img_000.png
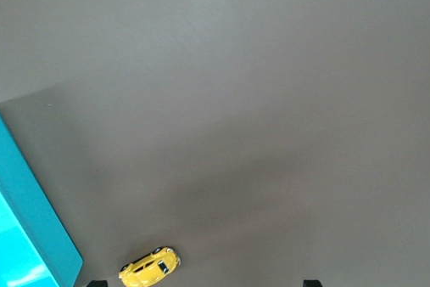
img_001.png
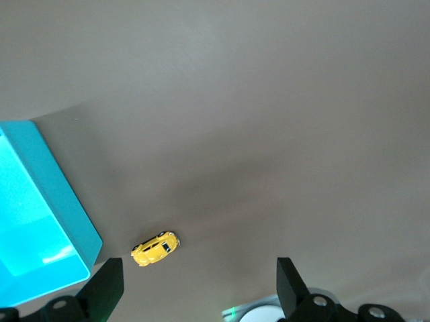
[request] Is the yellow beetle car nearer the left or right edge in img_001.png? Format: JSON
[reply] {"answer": "left"}
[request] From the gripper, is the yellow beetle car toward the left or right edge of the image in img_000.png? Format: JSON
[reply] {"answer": "left"}
